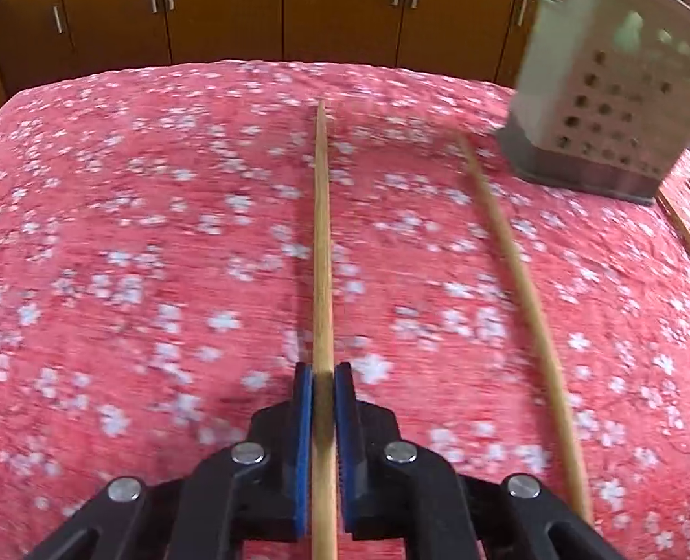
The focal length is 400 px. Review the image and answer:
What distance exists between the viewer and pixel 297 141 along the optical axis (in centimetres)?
21.9

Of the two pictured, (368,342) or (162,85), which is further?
(162,85)

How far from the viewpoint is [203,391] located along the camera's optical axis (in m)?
0.125

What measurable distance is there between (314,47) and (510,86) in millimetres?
736

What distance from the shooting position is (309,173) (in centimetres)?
20.1

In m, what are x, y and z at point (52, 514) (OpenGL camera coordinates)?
(-0.095, -0.078, -0.087)

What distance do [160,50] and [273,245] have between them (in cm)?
132.3

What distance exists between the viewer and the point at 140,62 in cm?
109.8

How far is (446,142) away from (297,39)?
45.24 inches

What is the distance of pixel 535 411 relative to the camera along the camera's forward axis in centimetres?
13.1

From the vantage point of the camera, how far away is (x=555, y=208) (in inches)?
8.16

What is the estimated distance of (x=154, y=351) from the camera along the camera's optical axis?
13.1 cm

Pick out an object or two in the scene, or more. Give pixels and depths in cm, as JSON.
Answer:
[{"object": "perforated grey holder", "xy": [615, 116], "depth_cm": 17.9}, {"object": "long wooden chopstick", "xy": [322, 246], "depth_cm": 16.5}]

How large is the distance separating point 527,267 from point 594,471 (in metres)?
0.098

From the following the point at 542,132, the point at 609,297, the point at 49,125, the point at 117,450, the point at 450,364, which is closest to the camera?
the point at 117,450

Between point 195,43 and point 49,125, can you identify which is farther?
point 195,43

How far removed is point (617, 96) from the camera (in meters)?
0.167

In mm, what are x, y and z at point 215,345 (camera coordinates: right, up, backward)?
(-46, -24, -136)
